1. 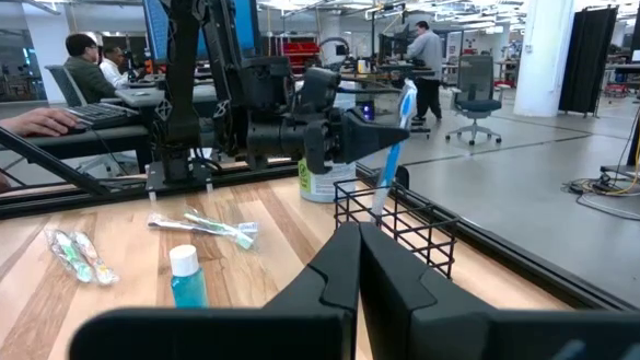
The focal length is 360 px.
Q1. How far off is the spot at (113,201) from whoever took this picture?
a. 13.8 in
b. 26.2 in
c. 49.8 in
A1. b.

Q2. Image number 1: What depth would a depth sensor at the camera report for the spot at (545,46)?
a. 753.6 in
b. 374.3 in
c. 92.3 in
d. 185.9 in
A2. d.

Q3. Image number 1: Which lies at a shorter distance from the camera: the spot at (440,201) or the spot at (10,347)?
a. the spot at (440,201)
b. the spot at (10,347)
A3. b.

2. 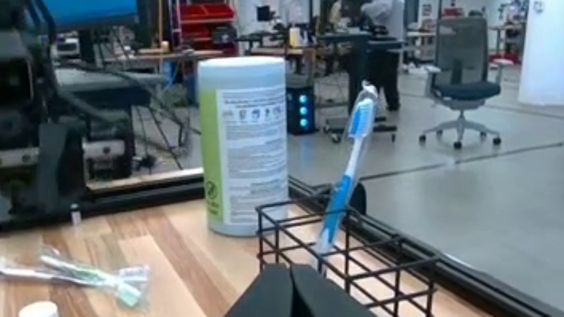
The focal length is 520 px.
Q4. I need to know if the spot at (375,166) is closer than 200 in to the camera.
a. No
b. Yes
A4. b.

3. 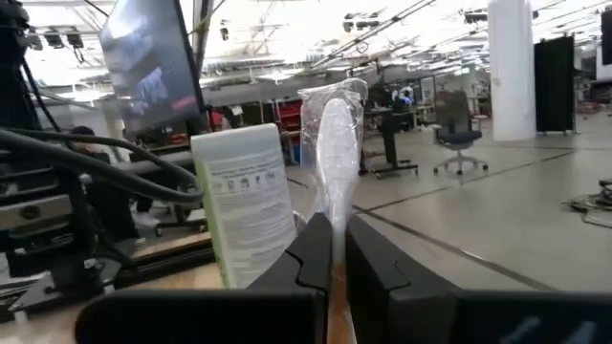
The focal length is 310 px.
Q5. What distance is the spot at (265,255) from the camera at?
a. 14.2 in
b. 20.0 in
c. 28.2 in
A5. a.

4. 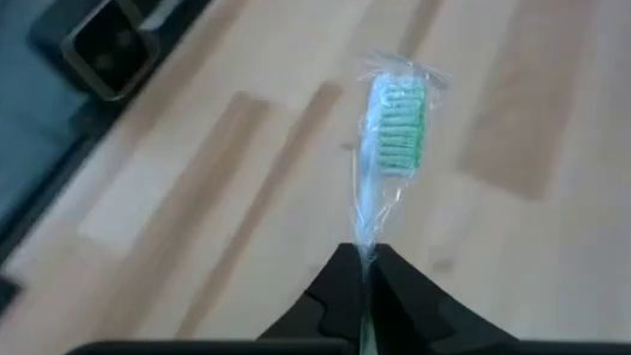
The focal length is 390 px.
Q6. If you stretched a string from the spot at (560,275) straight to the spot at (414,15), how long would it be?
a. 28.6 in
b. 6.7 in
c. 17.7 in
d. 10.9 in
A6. b.

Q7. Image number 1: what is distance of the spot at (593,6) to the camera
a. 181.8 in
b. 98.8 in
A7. a.

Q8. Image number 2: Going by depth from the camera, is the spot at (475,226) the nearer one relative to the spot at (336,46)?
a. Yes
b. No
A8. a.

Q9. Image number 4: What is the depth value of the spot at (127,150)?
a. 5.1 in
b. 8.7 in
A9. b.

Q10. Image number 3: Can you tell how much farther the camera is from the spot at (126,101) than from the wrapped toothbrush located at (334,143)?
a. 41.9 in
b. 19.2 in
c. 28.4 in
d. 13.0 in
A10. a.

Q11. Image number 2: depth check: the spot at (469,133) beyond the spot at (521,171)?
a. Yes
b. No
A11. a.

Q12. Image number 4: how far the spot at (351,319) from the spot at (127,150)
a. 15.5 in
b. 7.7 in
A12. b.

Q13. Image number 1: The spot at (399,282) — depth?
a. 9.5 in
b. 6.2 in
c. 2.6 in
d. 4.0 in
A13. c.

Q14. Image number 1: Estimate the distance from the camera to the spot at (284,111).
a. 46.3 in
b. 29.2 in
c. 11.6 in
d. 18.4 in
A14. d.

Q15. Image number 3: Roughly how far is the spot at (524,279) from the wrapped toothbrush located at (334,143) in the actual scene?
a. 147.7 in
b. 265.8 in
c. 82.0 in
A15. c.

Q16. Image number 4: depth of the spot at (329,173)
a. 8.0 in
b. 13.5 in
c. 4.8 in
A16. a.

